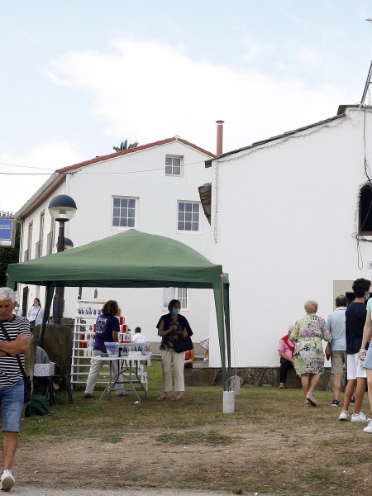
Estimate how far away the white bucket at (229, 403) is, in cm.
1148.4
